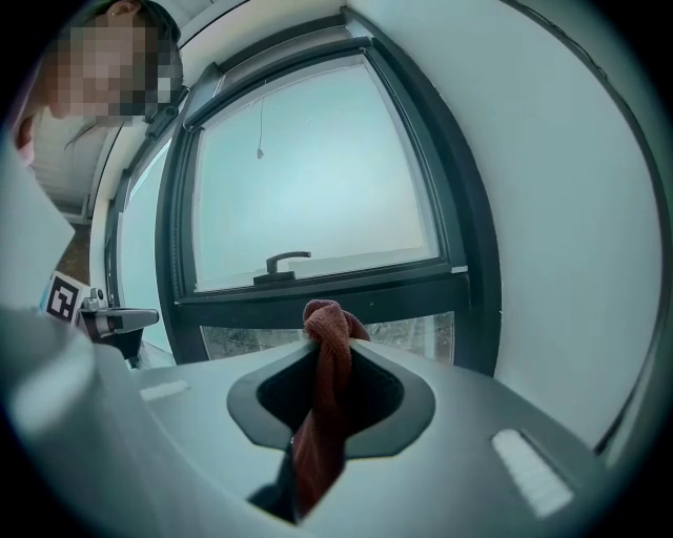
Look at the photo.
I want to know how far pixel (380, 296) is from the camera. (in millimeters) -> It's about 298 millimeters away.
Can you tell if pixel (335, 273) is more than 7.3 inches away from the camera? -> yes
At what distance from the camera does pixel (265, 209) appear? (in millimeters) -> Around 422 millimeters.
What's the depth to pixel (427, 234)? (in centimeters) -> Roughly 33.3 centimeters.
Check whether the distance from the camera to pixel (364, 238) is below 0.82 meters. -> yes
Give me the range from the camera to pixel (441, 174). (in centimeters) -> Close to 25.6 centimeters.
